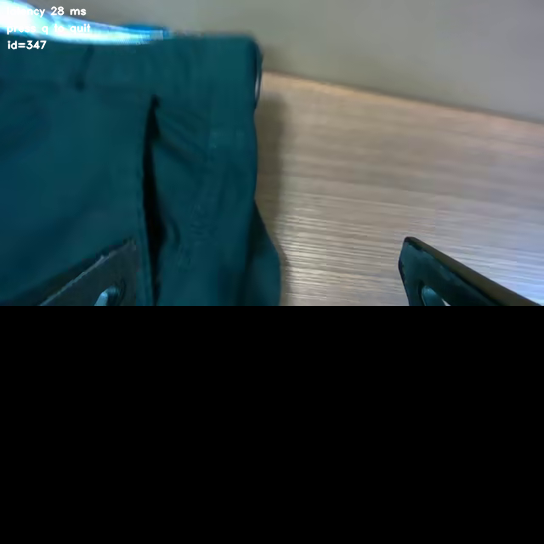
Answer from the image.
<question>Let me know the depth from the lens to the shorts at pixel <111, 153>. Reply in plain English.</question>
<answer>The shorts at pixel <111, 153> lie at roughly 16.1 cm from the camera.</answer>
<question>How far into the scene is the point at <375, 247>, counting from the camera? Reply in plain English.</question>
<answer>The estimated depth of the point at <375, 247> from the camera is 22.0 cm.</answer>
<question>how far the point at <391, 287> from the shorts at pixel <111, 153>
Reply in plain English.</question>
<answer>The Euclidean distance from the point at <391, 287> to the shorts at pixel <111, 153> measures 21.6 cm.</answer>
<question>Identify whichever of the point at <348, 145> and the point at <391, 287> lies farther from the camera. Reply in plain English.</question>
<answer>Of the pair the point at <348, 145> and the point at <391, 287>, the one farther out is the point at <348, 145>.</answer>
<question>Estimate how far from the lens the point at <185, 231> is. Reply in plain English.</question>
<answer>The z-distance from the camera to the point at <185, 231> is 16.3 cm.</answer>
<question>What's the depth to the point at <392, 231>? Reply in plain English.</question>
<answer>The point at <392, 231> lies at roughly 22.6 cm from the camera.</answer>
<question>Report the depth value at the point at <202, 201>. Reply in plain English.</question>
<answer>Measured from the camera, the point at <202, 201> is 16.9 cm away.</answer>
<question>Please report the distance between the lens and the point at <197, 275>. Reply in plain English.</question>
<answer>From where the picture was taken, the point at <197, 275> is about 15.6 cm away.</answer>
